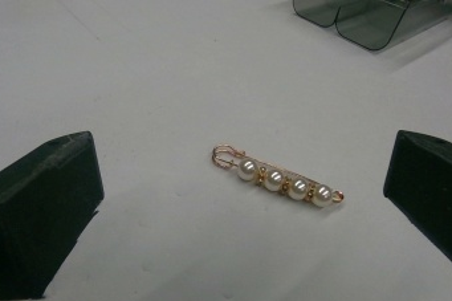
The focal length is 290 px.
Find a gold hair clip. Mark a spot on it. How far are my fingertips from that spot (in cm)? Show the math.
Where the fingertips would meet: at (242, 146), depth ≈ 10.8 cm
Gold hair clip: at (281, 180), depth ≈ 15.2 cm
Ahead = object depth − fingertip depth = 15.2 − 10.8 = 4.4 cm
Right of the fingertips ≈ 2.3 cm
Down from the fingertips ≈ 1.6 cm
Total distance = √(ahead² + right² + down²) = √(4.4² + 2.3² + 1.6²) = 5.2 cm
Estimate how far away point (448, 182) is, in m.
0.07
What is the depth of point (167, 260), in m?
0.13
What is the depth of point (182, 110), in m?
0.20
